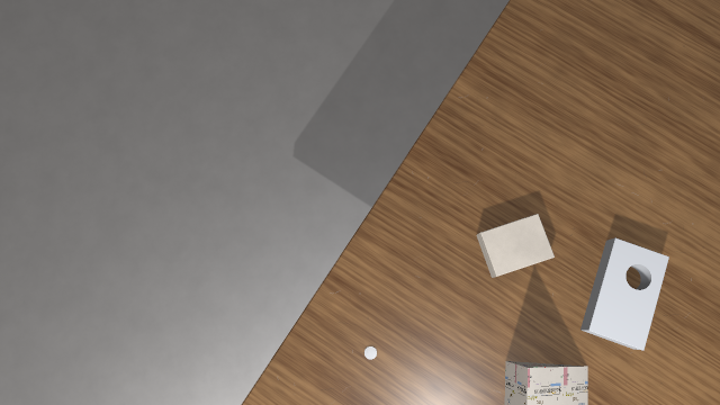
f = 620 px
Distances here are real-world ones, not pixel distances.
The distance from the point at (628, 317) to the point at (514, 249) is 17.7cm.
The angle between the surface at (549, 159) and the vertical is 90°.
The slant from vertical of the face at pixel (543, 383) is 46°.
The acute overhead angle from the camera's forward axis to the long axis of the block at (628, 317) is 18°.
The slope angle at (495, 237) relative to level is 0°.
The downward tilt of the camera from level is 80°.
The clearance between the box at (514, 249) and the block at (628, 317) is 7.2cm.
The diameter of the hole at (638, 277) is 3.5cm.
